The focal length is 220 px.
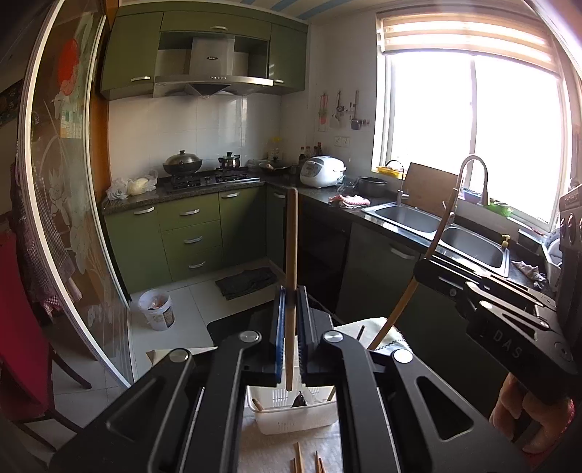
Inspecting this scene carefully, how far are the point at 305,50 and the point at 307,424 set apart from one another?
2.460 m

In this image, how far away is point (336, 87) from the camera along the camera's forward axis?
1.555 m

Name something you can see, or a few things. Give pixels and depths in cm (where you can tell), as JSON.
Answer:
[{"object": "white slotted basket", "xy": [295, 418], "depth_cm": 23.2}, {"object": "single wooden chopstick", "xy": [291, 276]}]

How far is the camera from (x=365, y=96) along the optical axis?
54.75 inches

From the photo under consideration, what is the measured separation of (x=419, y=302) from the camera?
2.803ft

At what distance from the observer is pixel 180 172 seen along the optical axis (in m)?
1.516

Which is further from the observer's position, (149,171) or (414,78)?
(149,171)

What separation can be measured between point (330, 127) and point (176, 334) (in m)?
2.005

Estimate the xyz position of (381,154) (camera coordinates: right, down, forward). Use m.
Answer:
(0.697, -0.643, 1.521)

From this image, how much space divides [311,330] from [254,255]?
1932 millimetres

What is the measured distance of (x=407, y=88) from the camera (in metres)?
1.186

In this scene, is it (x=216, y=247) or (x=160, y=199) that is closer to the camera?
(x=160, y=199)

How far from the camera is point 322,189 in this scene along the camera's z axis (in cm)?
149.8

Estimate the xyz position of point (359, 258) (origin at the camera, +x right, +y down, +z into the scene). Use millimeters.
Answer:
(365, 100, 1120)

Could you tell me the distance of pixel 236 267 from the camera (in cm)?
198.9

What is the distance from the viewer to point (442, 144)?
3.694 feet

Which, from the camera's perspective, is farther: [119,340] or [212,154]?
[212,154]

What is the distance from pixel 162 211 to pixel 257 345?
1564 millimetres
